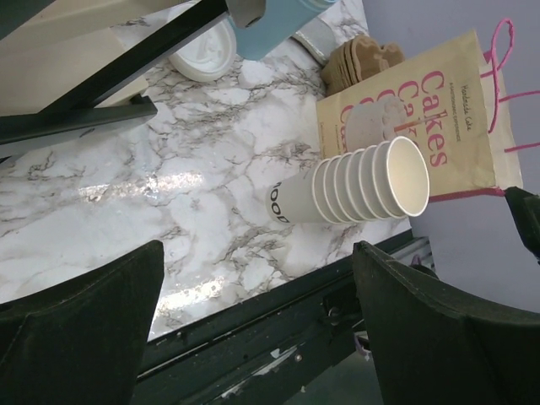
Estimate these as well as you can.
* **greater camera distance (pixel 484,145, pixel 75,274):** Pixel 484,145.
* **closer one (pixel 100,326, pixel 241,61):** Pixel 100,326.
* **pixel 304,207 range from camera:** 43.5 centimeters.
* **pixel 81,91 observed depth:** 22.7 centimeters.
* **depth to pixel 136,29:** 40.5 centimeters.
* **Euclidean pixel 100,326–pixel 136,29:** 41.9 centimeters.
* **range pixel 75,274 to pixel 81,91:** 19.1 centimeters.
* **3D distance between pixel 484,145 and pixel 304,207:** 23.5 centimeters.
